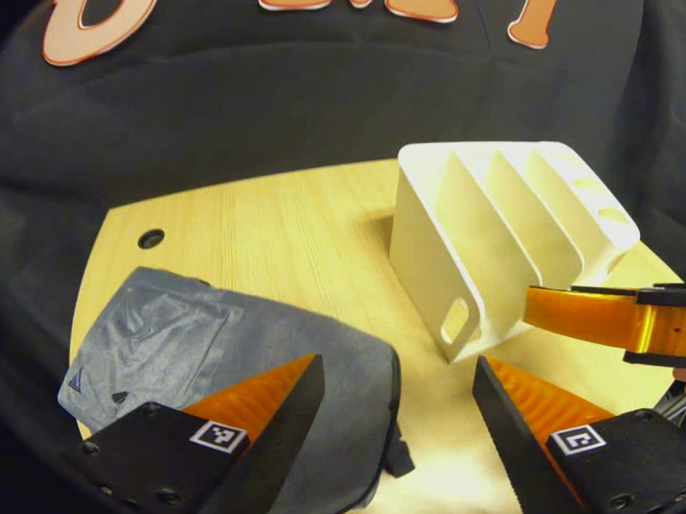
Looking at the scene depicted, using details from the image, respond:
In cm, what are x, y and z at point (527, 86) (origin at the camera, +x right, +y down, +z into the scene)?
(45.4, -49.7, 56.5)

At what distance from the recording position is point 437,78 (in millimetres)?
516

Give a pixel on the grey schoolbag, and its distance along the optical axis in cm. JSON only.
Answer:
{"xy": [236, 348], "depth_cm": 31.6}

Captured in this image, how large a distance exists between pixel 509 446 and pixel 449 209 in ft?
1.226

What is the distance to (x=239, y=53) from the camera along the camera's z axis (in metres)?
0.388

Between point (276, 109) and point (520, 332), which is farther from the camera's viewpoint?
point (276, 109)

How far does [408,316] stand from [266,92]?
490mm

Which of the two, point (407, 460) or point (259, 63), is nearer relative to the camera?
point (407, 460)

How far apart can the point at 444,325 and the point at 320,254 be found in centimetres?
22.2

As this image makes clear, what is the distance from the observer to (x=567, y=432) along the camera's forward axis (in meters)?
0.058

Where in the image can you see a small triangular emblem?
(75, 380)

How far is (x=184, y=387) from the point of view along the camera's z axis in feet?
0.899

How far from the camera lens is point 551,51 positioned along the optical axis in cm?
46.6

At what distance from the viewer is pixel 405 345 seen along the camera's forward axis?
36.2 cm

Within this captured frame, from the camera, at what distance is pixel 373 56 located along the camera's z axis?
44.3 cm

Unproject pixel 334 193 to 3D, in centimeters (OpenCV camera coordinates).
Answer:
(-1.9, -13.9, 58.7)

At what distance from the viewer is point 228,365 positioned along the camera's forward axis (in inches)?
11.78

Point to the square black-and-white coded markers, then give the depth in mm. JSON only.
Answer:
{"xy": [214, 436], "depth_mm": 70}

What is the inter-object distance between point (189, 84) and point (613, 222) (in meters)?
0.747
